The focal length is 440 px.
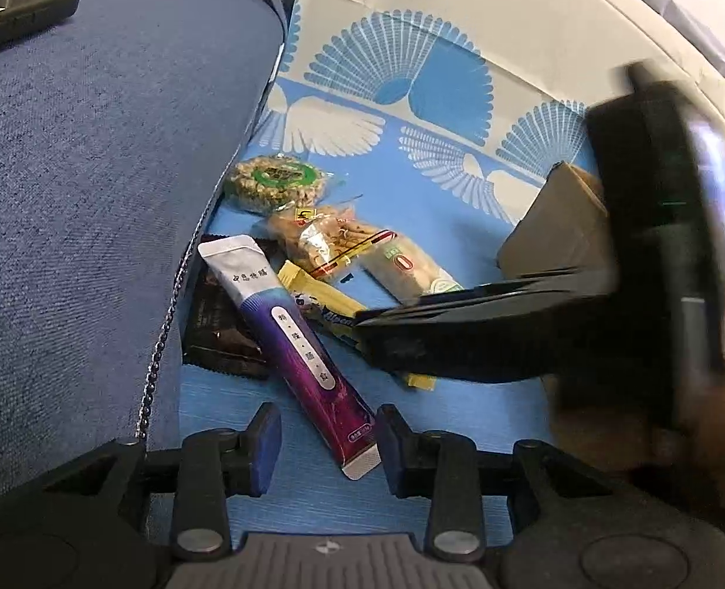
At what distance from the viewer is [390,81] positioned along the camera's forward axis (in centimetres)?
54.9

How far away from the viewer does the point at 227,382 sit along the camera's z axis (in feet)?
0.737

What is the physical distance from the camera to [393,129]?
1.897ft

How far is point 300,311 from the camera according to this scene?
0.251 m

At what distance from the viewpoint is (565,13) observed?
1.686ft

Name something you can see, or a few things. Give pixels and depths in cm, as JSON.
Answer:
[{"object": "purple sachet", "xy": [302, 350], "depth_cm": 22.9}]

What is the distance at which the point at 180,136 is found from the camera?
16.2cm

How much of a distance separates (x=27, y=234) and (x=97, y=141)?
4.5cm

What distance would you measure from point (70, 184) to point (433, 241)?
1.186ft

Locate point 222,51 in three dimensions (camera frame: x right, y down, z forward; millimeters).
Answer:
(-86, -155, 234)

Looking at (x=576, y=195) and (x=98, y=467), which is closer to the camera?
(x=98, y=467)

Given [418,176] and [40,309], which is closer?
[40,309]

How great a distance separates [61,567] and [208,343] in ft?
0.620

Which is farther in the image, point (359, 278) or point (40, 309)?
point (359, 278)

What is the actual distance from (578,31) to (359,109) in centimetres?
37.8

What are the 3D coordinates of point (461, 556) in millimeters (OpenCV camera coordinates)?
(16, 40, 57)

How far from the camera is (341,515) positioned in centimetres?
18.9

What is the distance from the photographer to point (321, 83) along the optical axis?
21.18 inches
